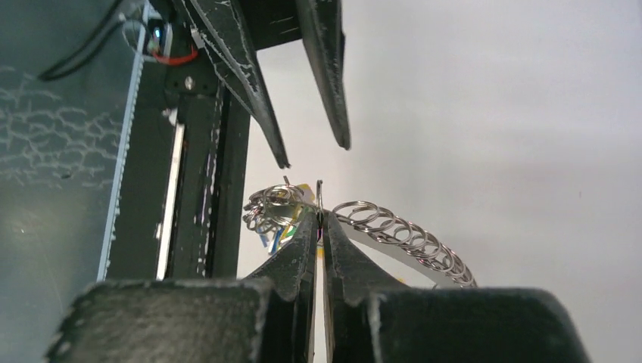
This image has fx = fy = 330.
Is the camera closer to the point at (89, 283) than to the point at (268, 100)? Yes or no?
no
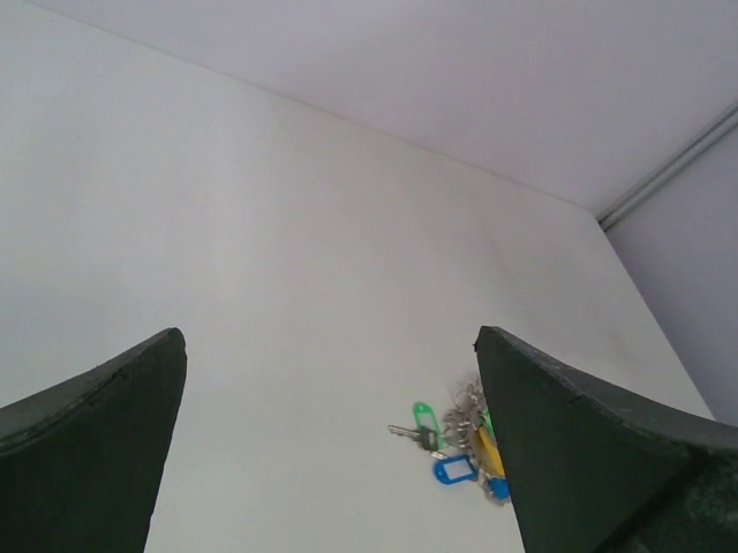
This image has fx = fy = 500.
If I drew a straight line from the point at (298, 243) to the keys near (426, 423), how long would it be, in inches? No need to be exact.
roughly 9 inches
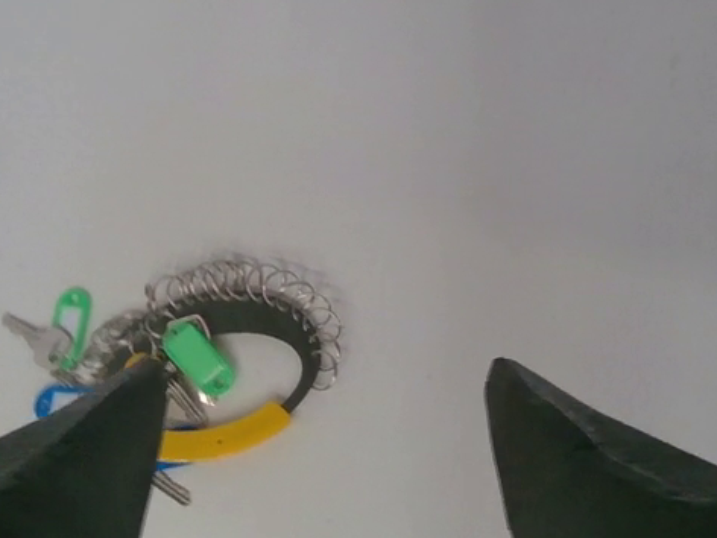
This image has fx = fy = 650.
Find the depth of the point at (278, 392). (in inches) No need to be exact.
roughly 14 inches
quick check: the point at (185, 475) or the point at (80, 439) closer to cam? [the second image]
the point at (80, 439)
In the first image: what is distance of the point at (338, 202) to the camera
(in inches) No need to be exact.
roughly 18 inches
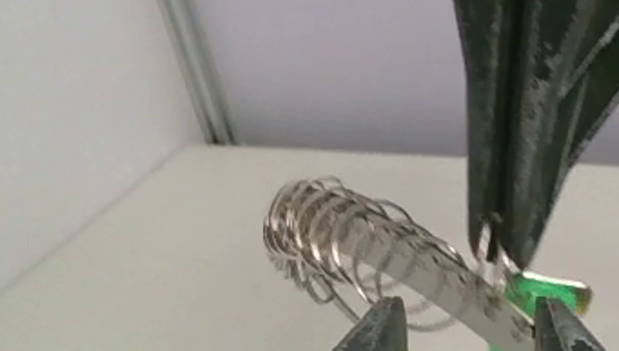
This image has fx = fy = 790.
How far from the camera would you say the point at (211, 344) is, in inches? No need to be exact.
roughly 26 inches
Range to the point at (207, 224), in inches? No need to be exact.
roughly 33 inches
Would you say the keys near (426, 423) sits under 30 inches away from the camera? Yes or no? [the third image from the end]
yes
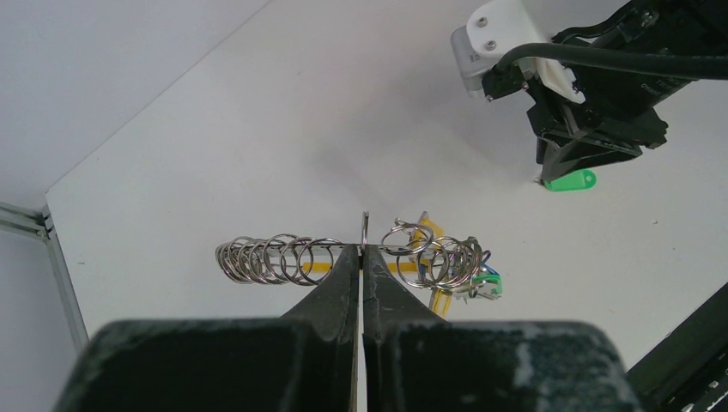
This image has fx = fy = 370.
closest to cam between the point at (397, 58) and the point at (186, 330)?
the point at (186, 330)
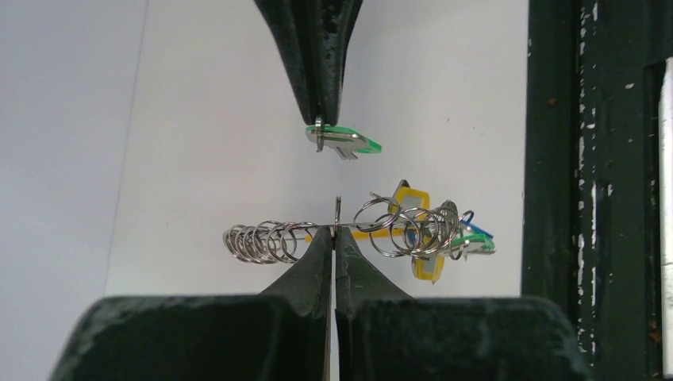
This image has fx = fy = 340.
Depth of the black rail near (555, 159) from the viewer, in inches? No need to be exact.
roughly 12 inches
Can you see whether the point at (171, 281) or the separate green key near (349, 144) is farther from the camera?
the point at (171, 281)
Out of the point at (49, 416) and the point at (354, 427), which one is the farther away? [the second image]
the point at (354, 427)
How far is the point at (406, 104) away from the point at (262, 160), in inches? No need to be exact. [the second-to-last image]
roughly 8 inches
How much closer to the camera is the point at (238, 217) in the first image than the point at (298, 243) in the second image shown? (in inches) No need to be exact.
4 inches
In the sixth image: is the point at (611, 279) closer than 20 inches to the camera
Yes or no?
yes
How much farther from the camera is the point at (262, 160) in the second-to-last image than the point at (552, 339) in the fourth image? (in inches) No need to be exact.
16 inches
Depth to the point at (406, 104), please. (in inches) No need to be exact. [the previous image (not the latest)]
roughly 19 inches
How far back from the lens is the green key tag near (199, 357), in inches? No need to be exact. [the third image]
roughly 14 inches
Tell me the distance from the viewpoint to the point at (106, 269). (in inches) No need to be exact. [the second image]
roughly 16 inches
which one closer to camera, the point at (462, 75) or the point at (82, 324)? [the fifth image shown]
the point at (462, 75)
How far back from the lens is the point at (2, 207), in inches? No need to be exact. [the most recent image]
roughly 21 inches
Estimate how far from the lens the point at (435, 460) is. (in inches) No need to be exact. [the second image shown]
roughly 19 inches
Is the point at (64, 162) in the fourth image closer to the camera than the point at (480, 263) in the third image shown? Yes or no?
no
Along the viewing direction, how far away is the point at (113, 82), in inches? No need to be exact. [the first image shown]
roughly 18 inches
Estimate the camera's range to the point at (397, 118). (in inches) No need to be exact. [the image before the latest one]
roughly 19 inches
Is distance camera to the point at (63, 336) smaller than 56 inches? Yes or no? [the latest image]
yes
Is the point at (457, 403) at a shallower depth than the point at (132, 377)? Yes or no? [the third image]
no
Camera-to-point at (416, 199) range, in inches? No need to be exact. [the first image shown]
roughly 19 inches
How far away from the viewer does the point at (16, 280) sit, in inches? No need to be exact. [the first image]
roughly 15 inches
